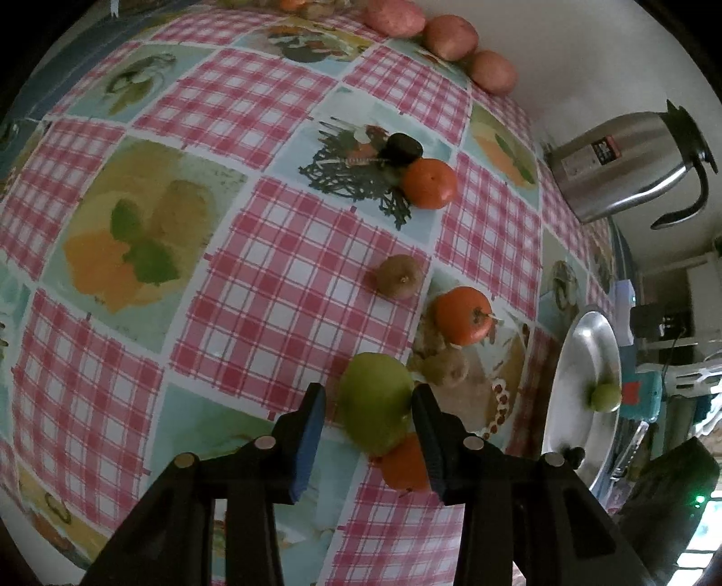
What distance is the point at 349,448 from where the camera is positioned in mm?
146

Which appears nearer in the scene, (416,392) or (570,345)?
(416,392)

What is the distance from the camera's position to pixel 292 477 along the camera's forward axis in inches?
2.68

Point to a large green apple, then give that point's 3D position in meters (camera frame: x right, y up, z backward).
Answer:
(376, 401), at (0.005, -0.038, -0.121)

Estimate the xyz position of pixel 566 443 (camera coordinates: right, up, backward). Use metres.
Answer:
(0.229, -0.144, -0.232)

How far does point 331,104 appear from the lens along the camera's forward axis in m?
0.167

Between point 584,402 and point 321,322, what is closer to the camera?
point 321,322

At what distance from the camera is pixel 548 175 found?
0.279 metres

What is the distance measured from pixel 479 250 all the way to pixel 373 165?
0.340 feet

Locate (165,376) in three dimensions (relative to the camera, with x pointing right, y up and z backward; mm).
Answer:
(-102, -30, -113)

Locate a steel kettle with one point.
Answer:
(627, 167)

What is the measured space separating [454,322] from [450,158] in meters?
0.150

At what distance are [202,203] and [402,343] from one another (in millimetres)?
146

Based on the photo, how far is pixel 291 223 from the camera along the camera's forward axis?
0.149 meters

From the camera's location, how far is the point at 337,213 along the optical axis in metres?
0.159

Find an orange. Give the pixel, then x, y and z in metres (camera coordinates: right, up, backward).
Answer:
(403, 462), at (0.019, -0.073, -0.125)

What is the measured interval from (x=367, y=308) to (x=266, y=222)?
0.076 metres

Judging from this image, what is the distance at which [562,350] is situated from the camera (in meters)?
0.183

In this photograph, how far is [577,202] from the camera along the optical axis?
0.280m

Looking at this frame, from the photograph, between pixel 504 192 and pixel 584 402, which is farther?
pixel 584 402

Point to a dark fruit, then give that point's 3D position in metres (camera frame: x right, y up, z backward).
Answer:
(404, 147), at (0.027, 0.119, -0.166)
